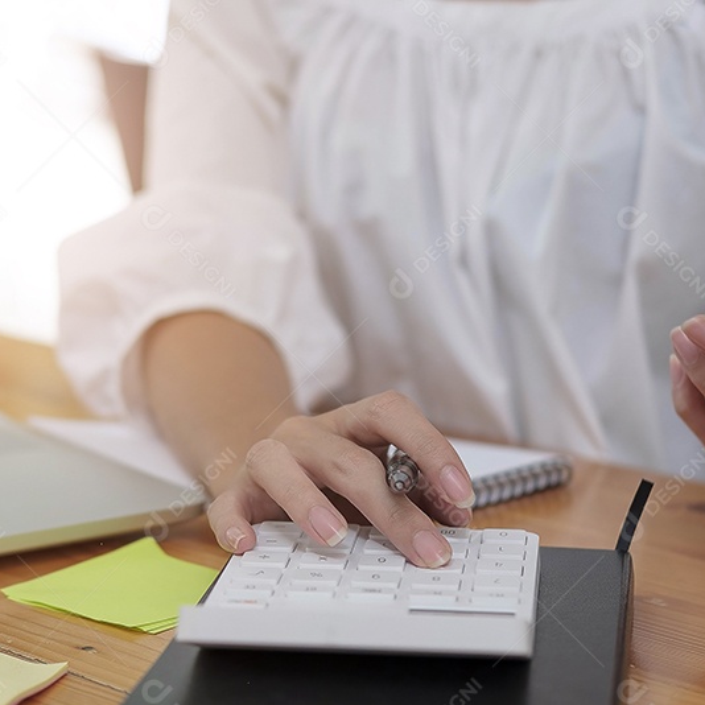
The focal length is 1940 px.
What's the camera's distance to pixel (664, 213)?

Roughly 37.8 inches from the viewpoint.

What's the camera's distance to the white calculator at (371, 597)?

Roughly 22.8 inches from the viewpoint.

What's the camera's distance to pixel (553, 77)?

Roughly 38.9 inches from the viewpoint.

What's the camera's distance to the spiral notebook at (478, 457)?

Roughly 32.1 inches from the viewpoint.

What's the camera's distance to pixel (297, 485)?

Roughly 25.2 inches from the viewpoint.

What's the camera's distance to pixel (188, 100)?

Roughly 40.6 inches from the viewpoint.

